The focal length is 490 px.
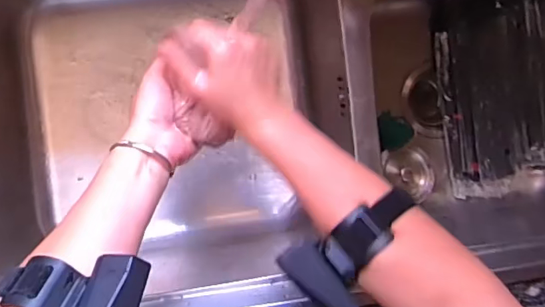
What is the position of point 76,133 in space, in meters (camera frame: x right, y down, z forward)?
(-0.268, -0.028, 0.648)

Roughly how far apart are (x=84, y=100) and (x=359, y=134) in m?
0.374

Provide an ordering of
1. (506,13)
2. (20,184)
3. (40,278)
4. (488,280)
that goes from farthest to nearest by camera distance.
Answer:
(506,13), (20,184), (488,280), (40,278)

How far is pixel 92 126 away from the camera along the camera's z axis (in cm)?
65.9

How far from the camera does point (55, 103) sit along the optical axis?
24.65 inches

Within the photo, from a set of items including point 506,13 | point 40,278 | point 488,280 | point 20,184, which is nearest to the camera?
point 40,278

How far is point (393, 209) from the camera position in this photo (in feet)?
1.265

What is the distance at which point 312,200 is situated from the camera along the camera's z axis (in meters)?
0.403

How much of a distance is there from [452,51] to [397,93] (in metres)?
0.095

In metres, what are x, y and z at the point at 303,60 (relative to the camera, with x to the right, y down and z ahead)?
(0.042, -0.128, 0.657)

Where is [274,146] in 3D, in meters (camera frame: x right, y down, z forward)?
(0.001, -0.007, 0.414)

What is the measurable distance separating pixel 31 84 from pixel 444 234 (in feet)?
1.686

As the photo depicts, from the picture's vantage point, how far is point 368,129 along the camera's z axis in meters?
0.531

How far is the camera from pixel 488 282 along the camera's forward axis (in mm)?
351

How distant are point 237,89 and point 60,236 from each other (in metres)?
0.178

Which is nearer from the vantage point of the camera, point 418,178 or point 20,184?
point 20,184

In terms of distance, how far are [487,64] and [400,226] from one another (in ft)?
1.219

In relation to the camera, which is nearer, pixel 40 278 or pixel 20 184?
pixel 40 278

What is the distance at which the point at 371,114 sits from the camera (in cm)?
52.8

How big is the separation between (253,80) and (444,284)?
8.28 inches

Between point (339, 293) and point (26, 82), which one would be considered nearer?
point (339, 293)

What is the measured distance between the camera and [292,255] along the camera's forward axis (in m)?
0.400

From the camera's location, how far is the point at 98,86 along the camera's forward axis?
0.656 metres
